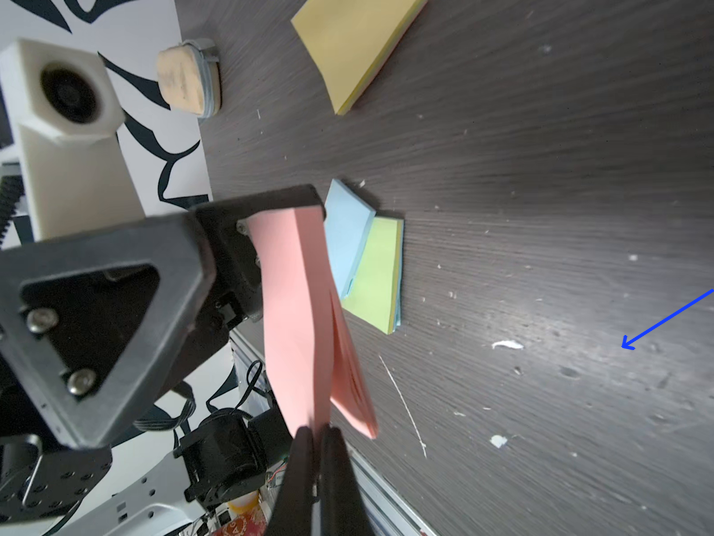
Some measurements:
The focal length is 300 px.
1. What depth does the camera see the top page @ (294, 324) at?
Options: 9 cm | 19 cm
9 cm
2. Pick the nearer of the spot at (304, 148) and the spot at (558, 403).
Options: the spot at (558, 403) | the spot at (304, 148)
the spot at (558, 403)
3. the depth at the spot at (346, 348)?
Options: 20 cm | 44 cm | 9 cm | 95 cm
9 cm
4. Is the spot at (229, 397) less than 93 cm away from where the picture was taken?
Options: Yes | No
Yes
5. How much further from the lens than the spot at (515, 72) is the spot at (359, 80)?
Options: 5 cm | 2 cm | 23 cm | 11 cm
5 cm
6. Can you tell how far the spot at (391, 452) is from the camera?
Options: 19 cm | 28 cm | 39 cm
28 cm
